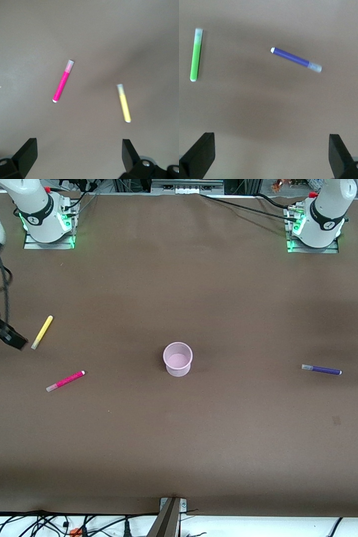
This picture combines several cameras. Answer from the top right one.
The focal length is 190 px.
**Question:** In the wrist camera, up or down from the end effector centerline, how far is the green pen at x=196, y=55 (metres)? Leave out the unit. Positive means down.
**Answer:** -0.060

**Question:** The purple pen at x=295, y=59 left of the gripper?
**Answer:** no

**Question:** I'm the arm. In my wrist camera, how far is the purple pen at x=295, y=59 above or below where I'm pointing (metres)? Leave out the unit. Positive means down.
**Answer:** -0.048

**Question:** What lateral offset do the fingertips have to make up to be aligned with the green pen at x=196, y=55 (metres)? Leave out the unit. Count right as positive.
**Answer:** -0.202

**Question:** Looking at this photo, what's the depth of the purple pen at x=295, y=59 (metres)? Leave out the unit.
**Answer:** 0.473

